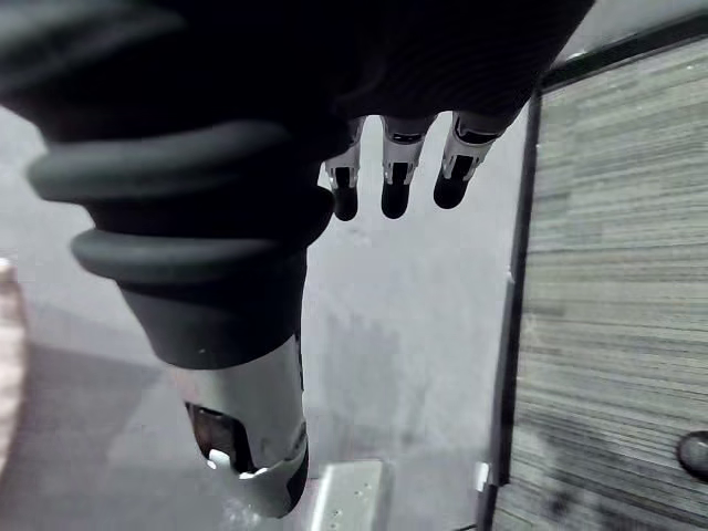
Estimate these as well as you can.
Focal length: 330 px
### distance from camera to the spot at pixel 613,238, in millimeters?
579 mm

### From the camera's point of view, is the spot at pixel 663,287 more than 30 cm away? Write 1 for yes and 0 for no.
1

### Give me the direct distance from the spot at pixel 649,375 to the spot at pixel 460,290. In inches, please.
12 in

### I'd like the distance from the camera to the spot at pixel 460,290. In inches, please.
20 in

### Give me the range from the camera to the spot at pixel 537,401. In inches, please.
23 in

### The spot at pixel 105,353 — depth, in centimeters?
20 cm

